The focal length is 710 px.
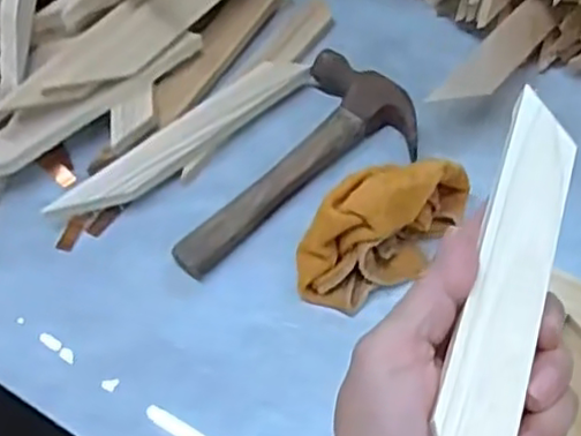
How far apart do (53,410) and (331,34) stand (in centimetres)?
33.5

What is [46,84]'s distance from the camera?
1.684ft

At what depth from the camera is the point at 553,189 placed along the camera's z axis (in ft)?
0.866

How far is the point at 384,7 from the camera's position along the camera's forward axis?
592 mm

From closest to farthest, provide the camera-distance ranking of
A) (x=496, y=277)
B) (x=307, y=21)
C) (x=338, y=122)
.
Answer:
1. (x=496, y=277)
2. (x=338, y=122)
3. (x=307, y=21)

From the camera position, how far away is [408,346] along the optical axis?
21.8 cm

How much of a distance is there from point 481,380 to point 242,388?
0.785 ft

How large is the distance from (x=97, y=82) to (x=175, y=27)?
0.217 ft

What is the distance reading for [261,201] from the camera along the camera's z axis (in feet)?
1.565

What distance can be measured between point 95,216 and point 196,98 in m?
0.109

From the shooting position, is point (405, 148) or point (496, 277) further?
point (405, 148)

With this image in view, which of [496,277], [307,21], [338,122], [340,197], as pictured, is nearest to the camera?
[496,277]

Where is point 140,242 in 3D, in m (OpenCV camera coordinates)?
(-0.092, 0.019, 0.495)

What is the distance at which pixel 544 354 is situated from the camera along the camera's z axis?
0.231m

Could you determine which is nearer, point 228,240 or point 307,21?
point 228,240

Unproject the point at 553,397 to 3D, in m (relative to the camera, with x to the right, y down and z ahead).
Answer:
(0.088, 0.059, 0.221)

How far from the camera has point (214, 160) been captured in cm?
52.1

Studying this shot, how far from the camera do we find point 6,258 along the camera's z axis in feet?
1.628

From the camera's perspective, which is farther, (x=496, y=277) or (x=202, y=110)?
(x=202, y=110)

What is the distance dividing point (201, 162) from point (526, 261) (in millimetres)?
312

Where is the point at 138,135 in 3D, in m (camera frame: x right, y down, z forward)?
(-0.094, -0.051, 0.524)

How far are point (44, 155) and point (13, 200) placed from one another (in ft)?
0.119

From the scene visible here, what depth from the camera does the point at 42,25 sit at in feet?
1.782
